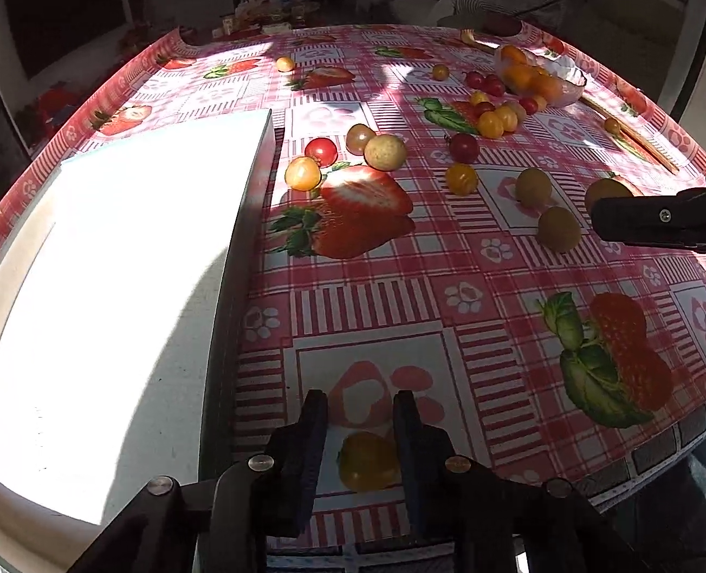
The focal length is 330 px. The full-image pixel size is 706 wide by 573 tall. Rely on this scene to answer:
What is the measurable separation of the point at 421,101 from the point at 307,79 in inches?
5.50

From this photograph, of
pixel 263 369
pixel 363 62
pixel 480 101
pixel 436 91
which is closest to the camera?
pixel 263 369

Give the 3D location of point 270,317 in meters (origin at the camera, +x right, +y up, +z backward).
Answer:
(-0.038, -0.014, -0.149)

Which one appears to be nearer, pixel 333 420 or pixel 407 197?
pixel 333 420

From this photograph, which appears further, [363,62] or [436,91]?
[363,62]

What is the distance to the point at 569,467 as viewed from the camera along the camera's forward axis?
0.332ft

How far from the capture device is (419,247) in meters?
0.174

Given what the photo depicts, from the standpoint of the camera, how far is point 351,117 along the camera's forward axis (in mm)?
266

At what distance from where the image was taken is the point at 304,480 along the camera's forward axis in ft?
0.238

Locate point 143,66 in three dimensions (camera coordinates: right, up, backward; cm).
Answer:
(-33.8, 36.6, -37.6)

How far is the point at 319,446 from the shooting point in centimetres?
9.5

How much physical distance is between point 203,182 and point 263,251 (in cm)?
5.1

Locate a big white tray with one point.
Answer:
(103, 291)

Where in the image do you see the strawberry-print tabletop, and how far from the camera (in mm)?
(465, 291), 157 mm

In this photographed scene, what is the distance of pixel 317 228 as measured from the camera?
0.182 metres

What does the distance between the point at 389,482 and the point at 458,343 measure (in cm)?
6.7

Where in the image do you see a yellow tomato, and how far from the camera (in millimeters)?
(368,460), 106 millimeters

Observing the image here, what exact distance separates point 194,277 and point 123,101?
0.414 metres

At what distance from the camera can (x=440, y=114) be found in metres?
0.274

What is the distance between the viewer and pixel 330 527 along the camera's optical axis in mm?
96
